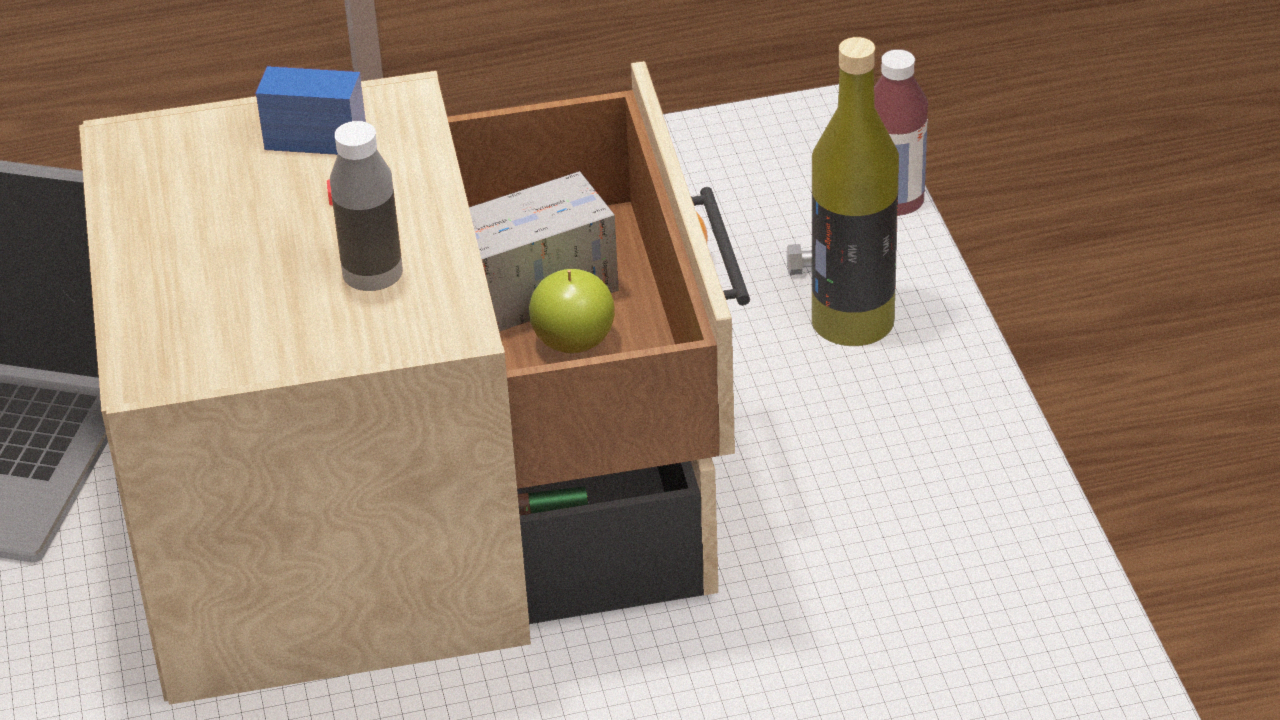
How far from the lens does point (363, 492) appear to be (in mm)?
2197

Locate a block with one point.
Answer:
[307, 108]

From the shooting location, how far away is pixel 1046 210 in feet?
13.596

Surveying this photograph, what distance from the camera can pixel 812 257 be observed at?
2575mm

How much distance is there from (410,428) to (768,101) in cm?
84.4

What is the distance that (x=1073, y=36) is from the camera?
446.7 centimetres

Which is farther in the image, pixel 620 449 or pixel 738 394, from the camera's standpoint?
pixel 738 394

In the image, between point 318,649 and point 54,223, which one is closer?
point 318,649

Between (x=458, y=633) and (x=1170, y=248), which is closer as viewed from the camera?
(x=458, y=633)

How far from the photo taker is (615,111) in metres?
2.442

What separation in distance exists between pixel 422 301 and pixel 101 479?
469mm

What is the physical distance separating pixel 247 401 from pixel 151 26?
257.5 cm

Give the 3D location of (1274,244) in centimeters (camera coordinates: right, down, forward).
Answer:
(89.5, -16.3, 406.7)

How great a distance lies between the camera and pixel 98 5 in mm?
4633

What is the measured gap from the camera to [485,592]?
229.2cm

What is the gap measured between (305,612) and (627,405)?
307 millimetres

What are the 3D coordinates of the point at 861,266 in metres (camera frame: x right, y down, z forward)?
(0.195, -0.082, 2.542)

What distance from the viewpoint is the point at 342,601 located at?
7.441 ft
